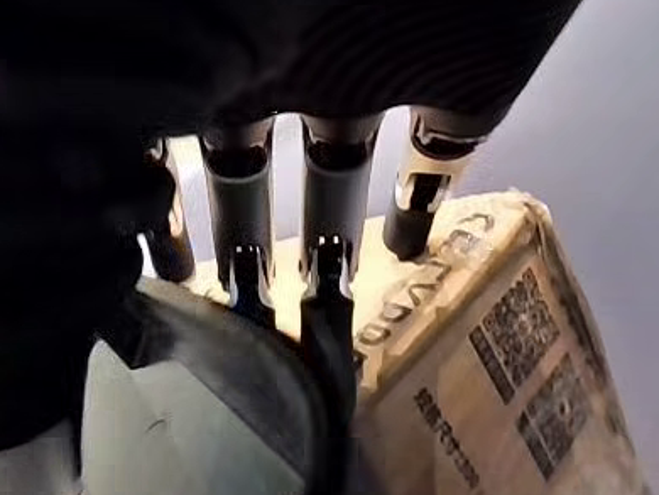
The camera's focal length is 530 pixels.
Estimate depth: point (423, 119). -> ~119mm
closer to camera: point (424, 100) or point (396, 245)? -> point (424, 100)
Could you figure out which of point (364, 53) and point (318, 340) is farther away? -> point (318, 340)
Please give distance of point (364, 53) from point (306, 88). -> ~10mm
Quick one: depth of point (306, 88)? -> ~87mm
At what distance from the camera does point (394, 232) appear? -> ~184mm
